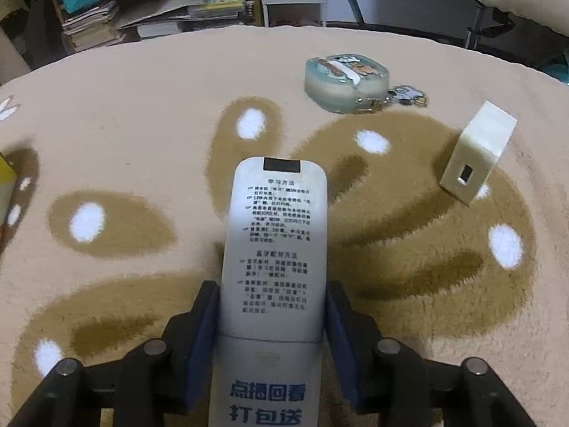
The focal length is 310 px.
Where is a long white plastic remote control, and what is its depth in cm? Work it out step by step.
Location: (272, 278)
Edge pixels: (218, 321), (323, 327)
Size in the image = sqrt((323 - 218)^2 + (327 - 321)^2) = 105 px
True size ≈ 3.7 cm
Distance = focal length * true size / size in the image = 310 * 3.7 / 105 = 10.9 cm
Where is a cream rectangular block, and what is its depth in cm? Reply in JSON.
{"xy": [477, 155], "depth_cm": 12.5}
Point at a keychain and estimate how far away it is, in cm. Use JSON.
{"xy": [346, 81], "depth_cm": 18.3}
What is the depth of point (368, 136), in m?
0.184
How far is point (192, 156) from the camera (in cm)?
18.5
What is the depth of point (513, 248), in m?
0.132
